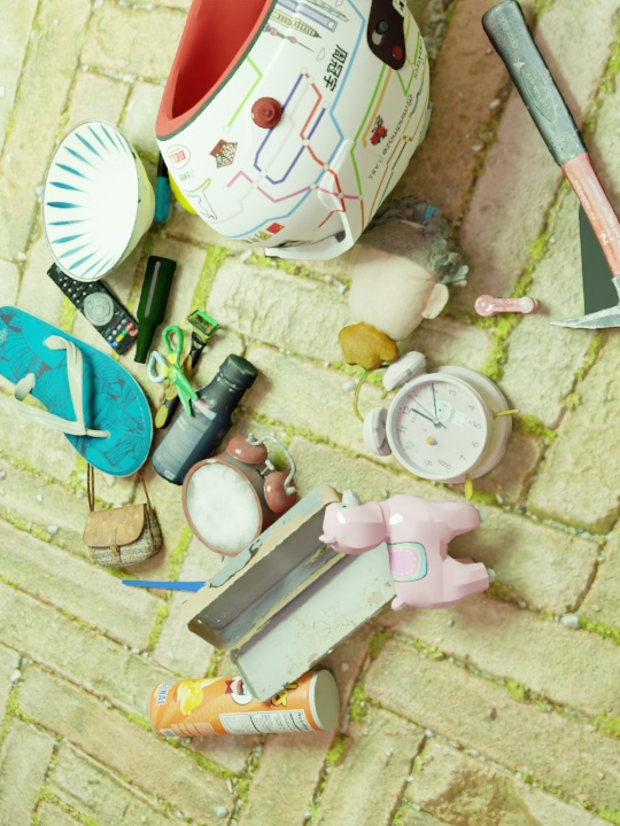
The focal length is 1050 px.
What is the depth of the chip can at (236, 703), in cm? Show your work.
Opposite edges: (149, 712), (340, 699)
Actual span across the line of sight ≈ 21.3 cm
Span in the image = √((340 − 149)² + (712 − 699)²) = 191 px
Depth = focal length × actual span ÷ span in the image = 1050 × 21.3 ÷ 191 = 117.1 cm
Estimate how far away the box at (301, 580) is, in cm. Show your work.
Opposite edges: (238, 671), (386, 544)
Actual span across the line of sight ≈ 20.2 cm
Span in the image = √((386 − 238)² + (671 − 544)²) = 195 px
Depth = focal length × actual span ÷ span in the image = 1050 × 20.2 ÷ 195 = 108.8 cm
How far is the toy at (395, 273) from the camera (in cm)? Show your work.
Opposite edges: (448, 222), (341, 353)
Actual span across the line of sight ≈ 16.6 cm
Span in the image = √((448 − 341)² + (353 − 222)²) = 169 px
Depth = focal length × actual span ÷ span in the image = 1050 × 16.6 ÷ 169 = 103.1 cm
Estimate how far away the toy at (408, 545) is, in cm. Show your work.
Opposite edges: (322, 524), (480, 523)
Actual span across the line of sight ≈ 15.4 cm
Span in the image = √((480 − 322)² + (524 − 523)²) = 158 px
Depth = focal length × actual span ÷ span in the image = 1050 × 15.4 ÷ 158 = 102.3 cm
